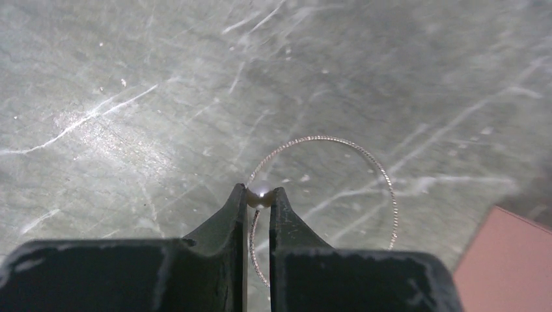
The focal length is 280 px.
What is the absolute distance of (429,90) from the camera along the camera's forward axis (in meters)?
0.193

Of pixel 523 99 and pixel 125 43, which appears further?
pixel 523 99

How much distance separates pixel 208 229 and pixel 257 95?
0.106 meters

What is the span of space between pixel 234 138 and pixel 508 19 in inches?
7.95

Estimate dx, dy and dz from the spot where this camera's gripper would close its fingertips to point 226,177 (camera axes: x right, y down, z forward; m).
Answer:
(-0.026, -0.005, 0.036)

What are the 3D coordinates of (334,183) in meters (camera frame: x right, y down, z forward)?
(0.042, 0.018, 0.200)

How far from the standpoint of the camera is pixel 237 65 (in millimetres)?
167

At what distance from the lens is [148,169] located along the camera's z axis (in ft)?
0.574

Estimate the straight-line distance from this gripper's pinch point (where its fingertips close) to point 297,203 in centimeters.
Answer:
5.7

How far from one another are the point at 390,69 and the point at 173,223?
17.7 centimetres

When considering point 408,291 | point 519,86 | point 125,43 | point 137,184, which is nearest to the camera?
point 408,291

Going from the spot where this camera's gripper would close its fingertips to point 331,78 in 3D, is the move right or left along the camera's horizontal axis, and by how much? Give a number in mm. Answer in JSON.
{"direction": "right", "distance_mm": 42}

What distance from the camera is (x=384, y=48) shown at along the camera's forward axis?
0.589 ft

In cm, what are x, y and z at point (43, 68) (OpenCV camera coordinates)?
(-12.5, -4.8, 15.0)

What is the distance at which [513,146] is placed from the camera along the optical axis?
8.63 inches

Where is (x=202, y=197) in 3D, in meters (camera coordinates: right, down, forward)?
(-0.048, 0.027, 0.186)

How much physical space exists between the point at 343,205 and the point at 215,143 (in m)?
0.102

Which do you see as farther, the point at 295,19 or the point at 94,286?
the point at 295,19

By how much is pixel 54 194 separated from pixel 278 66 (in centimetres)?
15.7

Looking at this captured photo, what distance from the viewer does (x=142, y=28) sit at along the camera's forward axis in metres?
0.153

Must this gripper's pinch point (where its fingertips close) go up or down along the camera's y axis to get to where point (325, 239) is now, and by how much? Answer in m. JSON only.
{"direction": "down", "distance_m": 0.044}

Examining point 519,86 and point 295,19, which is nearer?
point 295,19

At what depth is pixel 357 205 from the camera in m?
0.209

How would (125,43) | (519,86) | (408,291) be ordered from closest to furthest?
(408,291) < (125,43) < (519,86)

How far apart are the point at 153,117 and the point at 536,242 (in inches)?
10.69

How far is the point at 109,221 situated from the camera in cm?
18.0

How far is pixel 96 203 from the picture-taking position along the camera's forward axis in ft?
0.574
